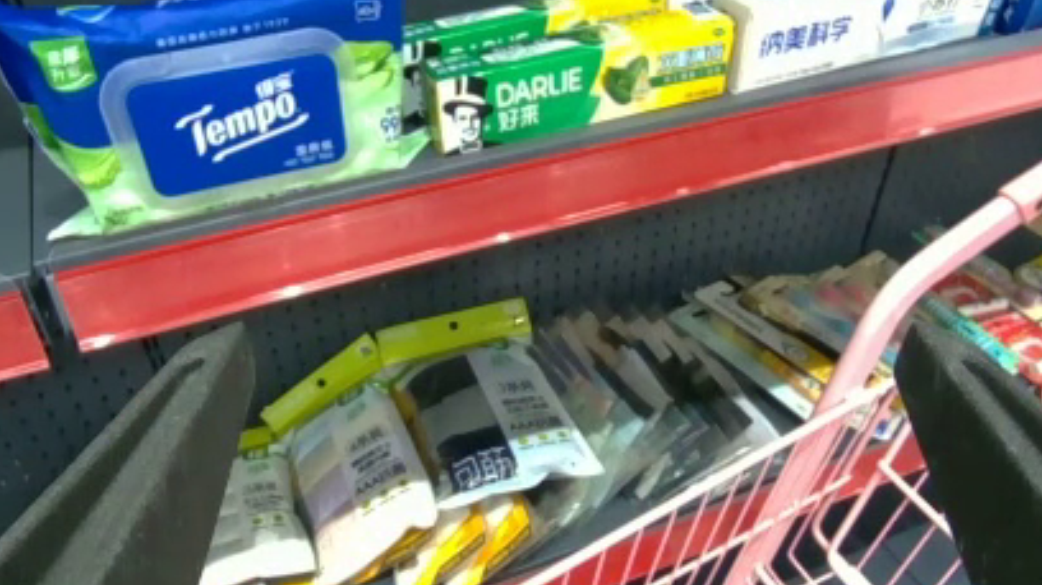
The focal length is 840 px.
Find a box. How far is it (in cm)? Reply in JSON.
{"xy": [601, 72], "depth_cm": 49.4}
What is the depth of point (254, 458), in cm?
82.0
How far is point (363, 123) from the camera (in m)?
0.430
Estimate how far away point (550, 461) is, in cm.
77.5
